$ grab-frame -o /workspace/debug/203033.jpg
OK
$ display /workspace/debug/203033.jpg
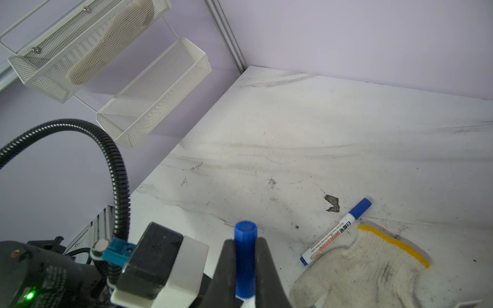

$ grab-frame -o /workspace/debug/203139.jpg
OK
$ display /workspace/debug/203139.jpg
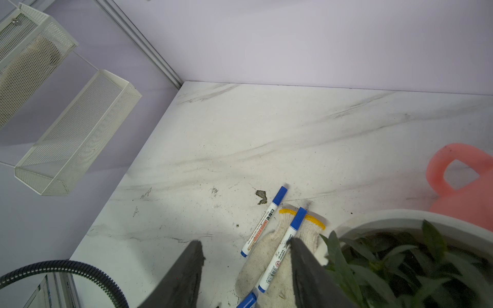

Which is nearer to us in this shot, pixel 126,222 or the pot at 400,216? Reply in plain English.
It looks like the pot at 400,216 is nearer.
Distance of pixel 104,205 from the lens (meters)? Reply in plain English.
Estimated at 0.63 meters.
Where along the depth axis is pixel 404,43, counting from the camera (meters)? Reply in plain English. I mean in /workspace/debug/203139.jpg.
I'd estimate 0.26 meters.
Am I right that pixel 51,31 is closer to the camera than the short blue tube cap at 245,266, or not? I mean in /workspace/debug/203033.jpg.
no
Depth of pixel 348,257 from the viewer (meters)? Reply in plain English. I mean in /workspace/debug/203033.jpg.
About 0.25 meters.
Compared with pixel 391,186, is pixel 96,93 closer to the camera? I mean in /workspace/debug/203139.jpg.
no
